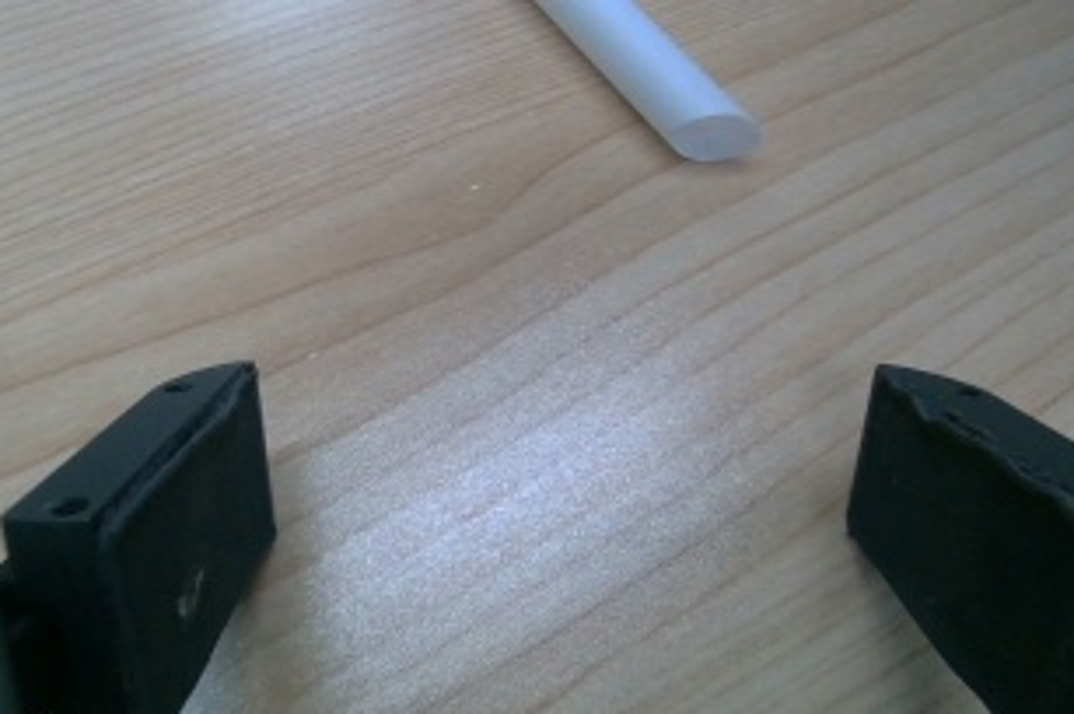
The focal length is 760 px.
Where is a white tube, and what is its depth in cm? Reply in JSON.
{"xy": [708, 127], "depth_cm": 12.5}
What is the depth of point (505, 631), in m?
0.10
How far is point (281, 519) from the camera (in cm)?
10.3
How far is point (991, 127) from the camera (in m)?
0.14
